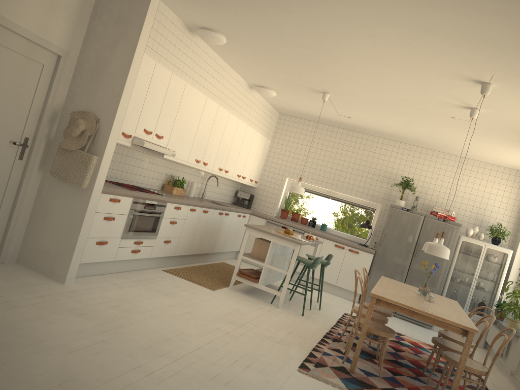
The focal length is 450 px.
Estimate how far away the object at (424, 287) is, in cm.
484.6
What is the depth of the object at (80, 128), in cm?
410.1
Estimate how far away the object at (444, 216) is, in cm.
748.0
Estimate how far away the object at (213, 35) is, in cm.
519.2
